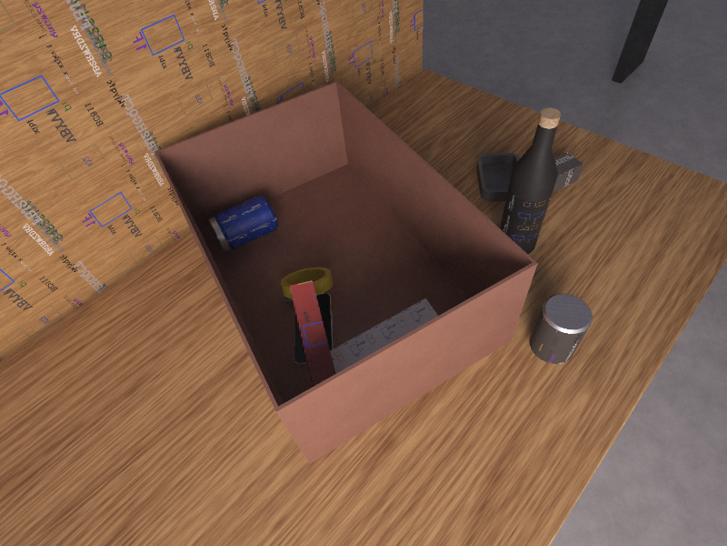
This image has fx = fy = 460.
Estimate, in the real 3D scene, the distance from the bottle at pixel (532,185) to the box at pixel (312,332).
I get 444 millimetres.

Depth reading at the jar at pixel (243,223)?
It's about 945 millimetres away.

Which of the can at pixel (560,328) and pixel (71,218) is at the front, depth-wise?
The can at pixel (560,328), it seems.

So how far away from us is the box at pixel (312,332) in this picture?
That's 682 millimetres.

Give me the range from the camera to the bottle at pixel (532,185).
776 millimetres or so.

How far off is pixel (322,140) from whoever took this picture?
Looks like 1052 millimetres.

